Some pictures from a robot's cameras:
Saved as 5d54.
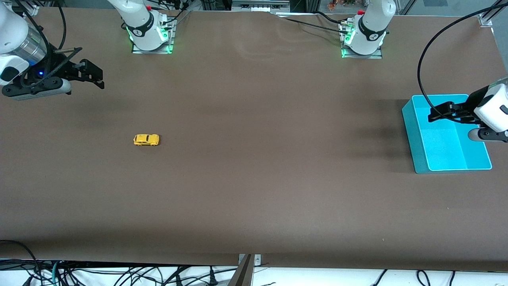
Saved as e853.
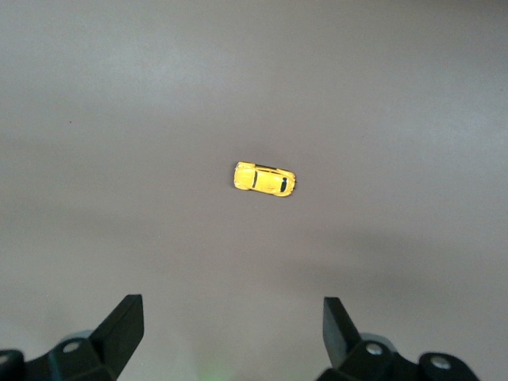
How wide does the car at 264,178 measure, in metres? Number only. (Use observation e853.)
0.043
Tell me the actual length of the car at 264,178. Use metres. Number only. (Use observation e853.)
0.105
